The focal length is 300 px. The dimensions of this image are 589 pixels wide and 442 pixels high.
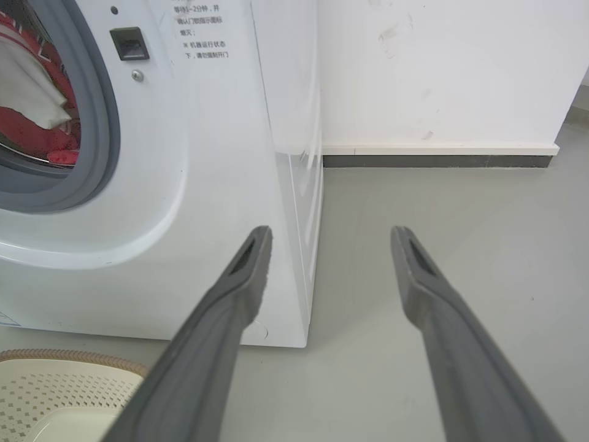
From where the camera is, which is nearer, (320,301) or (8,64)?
(8,64)

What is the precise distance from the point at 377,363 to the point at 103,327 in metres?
0.47

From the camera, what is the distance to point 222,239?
0.34 m

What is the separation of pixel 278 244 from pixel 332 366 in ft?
0.96

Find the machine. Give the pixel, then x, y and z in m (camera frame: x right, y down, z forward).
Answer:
(211, 154), at (-0.070, -0.057, 0.267)

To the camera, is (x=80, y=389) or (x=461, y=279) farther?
(x=461, y=279)

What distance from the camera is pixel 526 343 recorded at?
1.607 ft

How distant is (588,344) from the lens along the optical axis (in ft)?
1.54

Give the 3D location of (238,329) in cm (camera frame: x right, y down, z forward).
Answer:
(-1.5, 2.9, 8.2)

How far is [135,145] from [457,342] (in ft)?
1.03

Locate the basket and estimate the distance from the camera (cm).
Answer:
(57,380), 45.9 cm

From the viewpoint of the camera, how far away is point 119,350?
1.877 ft

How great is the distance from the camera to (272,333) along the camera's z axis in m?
0.49

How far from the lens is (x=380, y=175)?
898 millimetres

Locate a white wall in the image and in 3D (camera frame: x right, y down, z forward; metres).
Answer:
(456,74), at (0.405, -0.369, 0.716)

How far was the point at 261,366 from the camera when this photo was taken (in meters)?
0.53

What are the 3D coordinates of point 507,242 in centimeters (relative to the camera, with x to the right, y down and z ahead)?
(49.2, 4.9, 65.6)

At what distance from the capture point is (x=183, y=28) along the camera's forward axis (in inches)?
7.99

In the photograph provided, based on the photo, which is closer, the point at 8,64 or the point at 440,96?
the point at 8,64

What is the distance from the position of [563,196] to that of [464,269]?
0.42m
